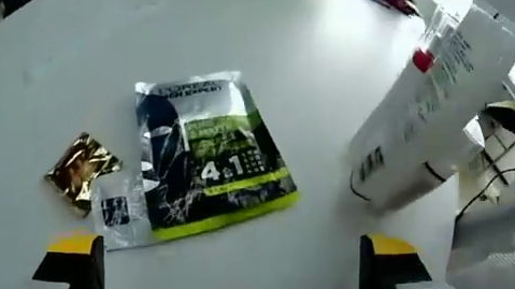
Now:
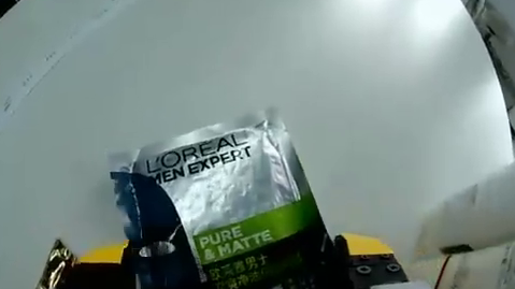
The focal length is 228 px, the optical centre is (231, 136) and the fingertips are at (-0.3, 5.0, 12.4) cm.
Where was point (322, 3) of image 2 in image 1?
[299, 30]
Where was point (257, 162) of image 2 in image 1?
[226, 93]
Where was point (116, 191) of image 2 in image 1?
[138, 102]
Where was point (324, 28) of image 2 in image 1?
[298, 47]
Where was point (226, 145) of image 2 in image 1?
[208, 85]
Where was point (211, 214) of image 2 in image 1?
[197, 114]
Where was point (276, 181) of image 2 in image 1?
[236, 102]
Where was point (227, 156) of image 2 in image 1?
[208, 89]
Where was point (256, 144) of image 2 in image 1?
[226, 85]
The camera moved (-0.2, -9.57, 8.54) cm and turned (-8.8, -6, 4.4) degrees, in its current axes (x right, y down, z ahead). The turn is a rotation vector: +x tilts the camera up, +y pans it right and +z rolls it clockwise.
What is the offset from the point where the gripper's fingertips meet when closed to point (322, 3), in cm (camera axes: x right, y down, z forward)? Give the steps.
Match in image 1: (299, 30)
Lens distortion: too large to triangulate
Depth ~ 22.5 cm
Right of the camera ~ 10.9 cm
Down from the camera ~ -15.9 cm
From the fingertips = (right, down, depth) - fingertips = (10.9, -15.9, 22.5) - (-0.3, 5.0, 12.4) = (11.2, -20.9, 10.1) cm
Would the fingertips close on that exact spot? no
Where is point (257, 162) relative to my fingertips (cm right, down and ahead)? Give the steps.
Match in image 1: (226, 93)
Lens distortion: small
With the camera's turn undone = (226, 93) rotated by (8.8, 6, -4.4) degrees = (245, 55)
Parallax in y = 55 - 162 = -107 px
Pixels from centre = 55 - 136 = -81 px
Depth = (focal length * move down - pixels from centre * move ahead) / parallax = (228 * (-9.57) - (-81) * 8.54) / (-107) = (-2181.96 - (-691.74)) / (-107) = -1490.22 / (-107) = 13.9 cm
Right of the camera = (x - centre x) * depth / focal length = (257 - 231) * 13.9 / 228 = 1.6 cm
Down from the camera = (y - centre y) * depth / focal length = (162 - 136) * 13.9 / 228 = 1.6 cm
From the fingertips = (right, down, depth) - fingertips = (1.6, 1.6, 13.9) - (-0.3, 5.0, 12.4) = (1.9, -3.4, 1.5) cm
Would the fingertips close on that exact spot? no
